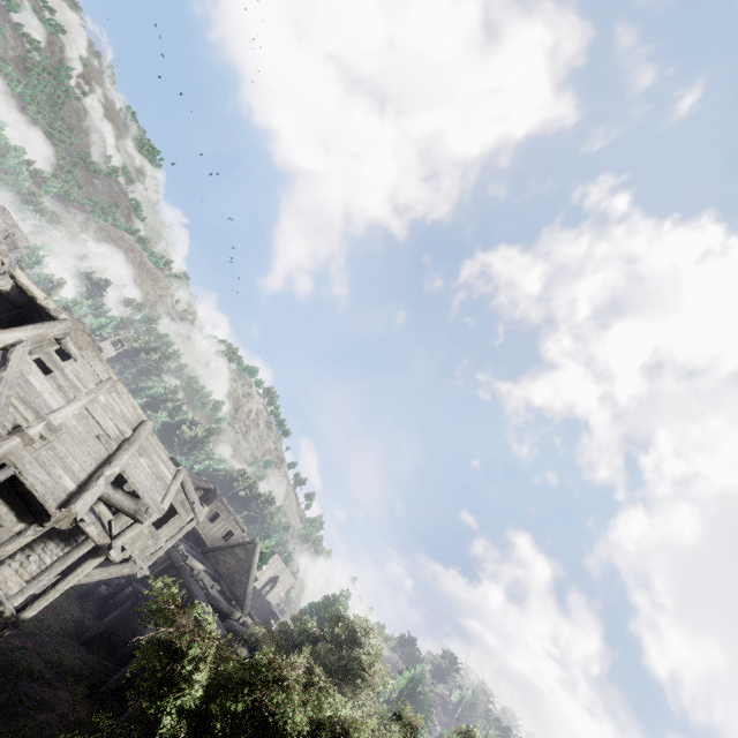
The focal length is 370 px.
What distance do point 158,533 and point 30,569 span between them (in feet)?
12.7

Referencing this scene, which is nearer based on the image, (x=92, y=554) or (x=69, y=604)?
(x=92, y=554)

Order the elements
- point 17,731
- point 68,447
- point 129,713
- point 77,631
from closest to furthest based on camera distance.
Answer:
point 68,447
point 17,731
point 129,713
point 77,631

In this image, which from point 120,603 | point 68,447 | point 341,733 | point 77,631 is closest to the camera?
point 341,733

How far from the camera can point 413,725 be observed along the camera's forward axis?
9500 mm

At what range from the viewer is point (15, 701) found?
12820mm

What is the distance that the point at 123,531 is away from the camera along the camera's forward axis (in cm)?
1257

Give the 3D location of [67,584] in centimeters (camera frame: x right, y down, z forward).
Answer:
(-940, 671, 1151)

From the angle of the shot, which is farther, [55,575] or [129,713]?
[129,713]

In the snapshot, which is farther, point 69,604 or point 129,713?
point 69,604

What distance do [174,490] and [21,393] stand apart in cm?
633

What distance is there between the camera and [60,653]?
1598cm

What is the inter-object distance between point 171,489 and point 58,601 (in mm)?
12936

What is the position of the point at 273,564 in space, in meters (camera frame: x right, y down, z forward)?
(-13.39, 27.51, 51.94)

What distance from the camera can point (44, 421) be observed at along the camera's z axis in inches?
393

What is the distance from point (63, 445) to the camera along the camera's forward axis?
34.0ft

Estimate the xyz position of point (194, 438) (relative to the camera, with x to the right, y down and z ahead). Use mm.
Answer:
(-34413, 13742, 72688)

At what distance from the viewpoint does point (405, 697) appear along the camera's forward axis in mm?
39281

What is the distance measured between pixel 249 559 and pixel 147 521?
41.1ft

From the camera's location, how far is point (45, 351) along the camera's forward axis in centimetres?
1162

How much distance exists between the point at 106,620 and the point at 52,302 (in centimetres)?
1679

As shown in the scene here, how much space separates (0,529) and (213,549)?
19259 mm

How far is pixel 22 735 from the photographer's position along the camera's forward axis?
470 inches
